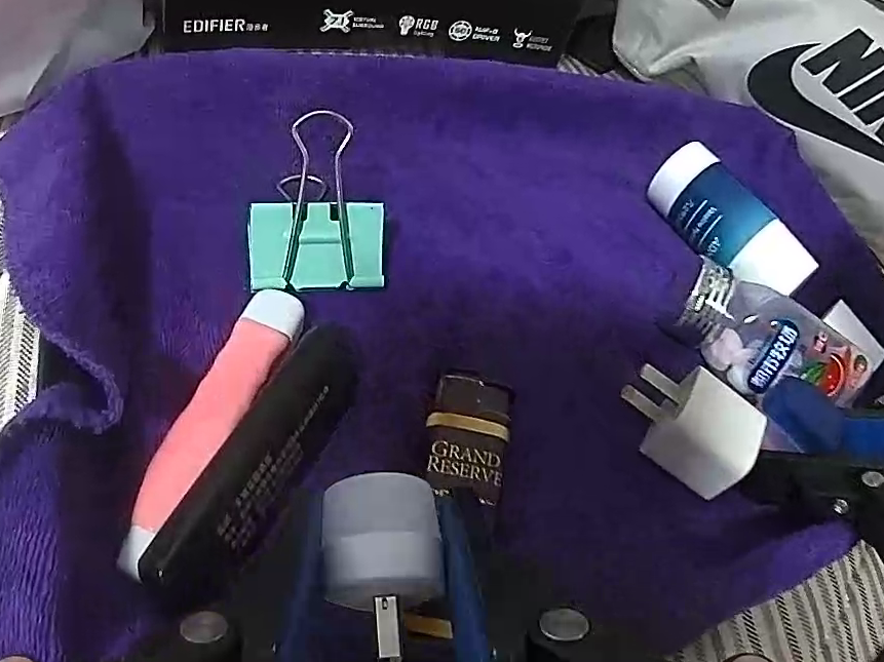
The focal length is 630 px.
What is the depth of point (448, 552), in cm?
10.5
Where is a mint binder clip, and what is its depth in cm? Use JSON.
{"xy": [318, 243], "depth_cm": 18.9}
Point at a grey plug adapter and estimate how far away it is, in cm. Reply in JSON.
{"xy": [380, 536], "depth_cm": 10.7}
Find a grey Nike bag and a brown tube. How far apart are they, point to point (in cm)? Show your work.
Grey Nike bag: at (852, 43), depth ≈ 22.8 cm
Brown tube: at (467, 443), depth ≈ 16.3 cm
Offset across the image ≈ 28.4 cm
Depth offset = 22.8 - 16.3 = 6.5 cm
Straight-line distance = √(offset across the image² + depth offset²) = √(28.4² + 6.5²) = 29.1 cm
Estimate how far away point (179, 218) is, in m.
0.196
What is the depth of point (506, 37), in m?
0.297
